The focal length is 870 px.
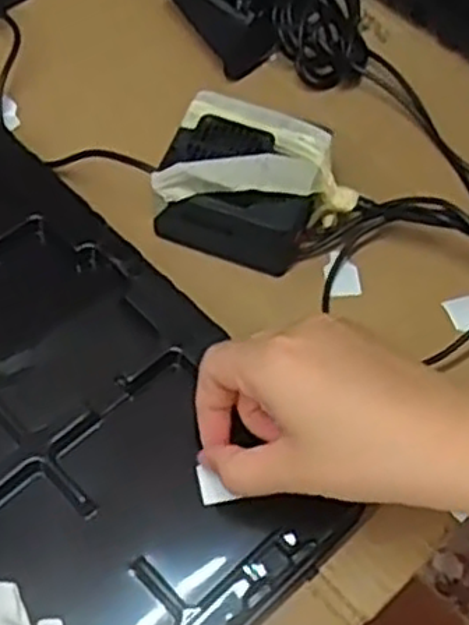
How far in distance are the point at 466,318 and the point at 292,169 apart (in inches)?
4.71

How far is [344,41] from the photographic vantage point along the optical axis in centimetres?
53.9

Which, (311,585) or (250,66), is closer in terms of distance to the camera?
(311,585)

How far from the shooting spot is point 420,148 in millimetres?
515

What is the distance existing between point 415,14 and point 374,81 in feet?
0.198

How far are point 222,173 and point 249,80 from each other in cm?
12.9

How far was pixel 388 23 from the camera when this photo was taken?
1.841 ft

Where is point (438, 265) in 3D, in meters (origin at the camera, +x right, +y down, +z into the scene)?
(0.111, -0.025, 0.477)

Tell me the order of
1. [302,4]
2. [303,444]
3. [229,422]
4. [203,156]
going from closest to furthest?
1. [303,444]
2. [229,422]
3. [203,156]
4. [302,4]

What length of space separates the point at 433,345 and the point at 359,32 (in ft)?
0.736

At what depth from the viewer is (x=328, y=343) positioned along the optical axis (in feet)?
1.121

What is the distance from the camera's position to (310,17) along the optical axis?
53.7 centimetres

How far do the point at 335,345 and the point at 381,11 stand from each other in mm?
308

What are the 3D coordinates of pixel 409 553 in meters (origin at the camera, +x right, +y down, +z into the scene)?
(0.081, 0.111, 0.397)

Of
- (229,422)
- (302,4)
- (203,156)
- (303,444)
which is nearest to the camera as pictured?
(303,444)

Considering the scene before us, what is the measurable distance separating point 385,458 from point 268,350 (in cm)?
6.1

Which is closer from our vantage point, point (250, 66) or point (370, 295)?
point (370, 295)

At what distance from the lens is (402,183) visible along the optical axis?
1.684 ft

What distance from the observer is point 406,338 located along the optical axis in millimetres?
454

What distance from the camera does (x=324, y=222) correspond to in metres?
0.475

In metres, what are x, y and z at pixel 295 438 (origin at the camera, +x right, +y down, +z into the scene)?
(0.024, 0.050, 0.339)

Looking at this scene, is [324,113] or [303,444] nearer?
[303,444]

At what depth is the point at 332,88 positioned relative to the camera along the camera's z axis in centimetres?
53.2
